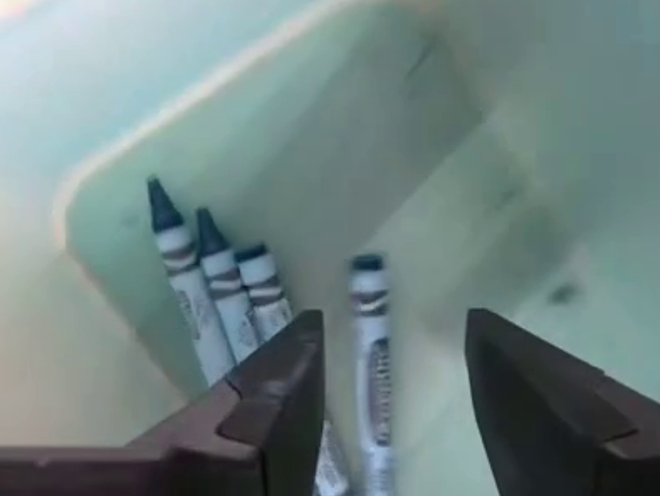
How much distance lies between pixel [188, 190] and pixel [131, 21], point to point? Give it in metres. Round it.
0.04 m
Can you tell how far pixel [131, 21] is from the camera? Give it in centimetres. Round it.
14 cm
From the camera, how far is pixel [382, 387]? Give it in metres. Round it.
0.15 m
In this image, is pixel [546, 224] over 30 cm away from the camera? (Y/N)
N
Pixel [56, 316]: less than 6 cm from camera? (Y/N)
N
